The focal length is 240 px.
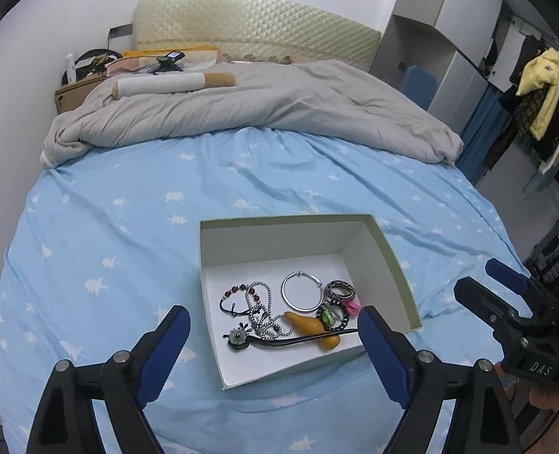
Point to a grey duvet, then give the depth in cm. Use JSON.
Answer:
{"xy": [247, 105], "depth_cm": 57.4}

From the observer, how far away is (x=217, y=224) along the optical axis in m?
0.27

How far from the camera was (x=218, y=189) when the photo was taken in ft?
1.47

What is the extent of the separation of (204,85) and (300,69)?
65.4 cm

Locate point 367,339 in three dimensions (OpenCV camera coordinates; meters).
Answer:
(0.042, 0.052, 0.096)

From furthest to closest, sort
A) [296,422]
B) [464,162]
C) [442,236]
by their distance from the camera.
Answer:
1. [464,162]
2. [442,236]
3. [296,422]

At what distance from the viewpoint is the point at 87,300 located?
0.25 metres

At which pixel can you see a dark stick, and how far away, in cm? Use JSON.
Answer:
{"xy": [283, 341], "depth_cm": 27.9}

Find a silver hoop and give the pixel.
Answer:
(301, 298)

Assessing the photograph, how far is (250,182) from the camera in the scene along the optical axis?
1.577 ft

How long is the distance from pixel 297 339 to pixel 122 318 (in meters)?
0.25

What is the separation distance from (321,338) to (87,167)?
618 millimetres

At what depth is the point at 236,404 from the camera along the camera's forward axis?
0.21 metres

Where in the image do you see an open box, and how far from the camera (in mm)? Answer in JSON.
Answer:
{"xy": [392, 269], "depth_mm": 295}

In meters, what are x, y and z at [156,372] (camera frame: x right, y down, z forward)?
(-0.047, 0.055, 0.068)

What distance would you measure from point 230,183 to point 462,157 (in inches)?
101.24

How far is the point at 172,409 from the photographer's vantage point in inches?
7.37

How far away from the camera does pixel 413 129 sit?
827 millimetres

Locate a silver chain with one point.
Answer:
(266, 323)

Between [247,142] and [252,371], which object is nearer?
[252,371]

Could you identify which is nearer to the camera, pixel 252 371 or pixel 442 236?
pixel 252 371

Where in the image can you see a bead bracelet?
[235,297]

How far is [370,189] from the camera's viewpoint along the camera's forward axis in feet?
1.86
